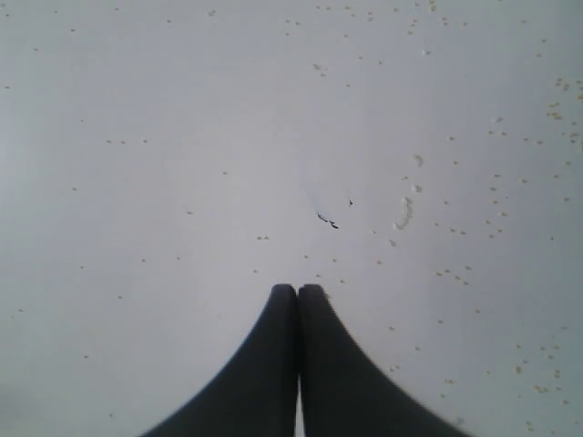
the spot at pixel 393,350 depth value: 9.7 inches
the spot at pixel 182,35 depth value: 11.1 inches
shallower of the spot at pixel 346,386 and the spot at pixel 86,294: the spot at pixel 346,386
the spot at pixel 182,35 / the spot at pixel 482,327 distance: 9.6 inches
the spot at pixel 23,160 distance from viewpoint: 11.9 inches
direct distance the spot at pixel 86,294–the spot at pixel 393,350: 7.6 inches
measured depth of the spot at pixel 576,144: 9.1 inches
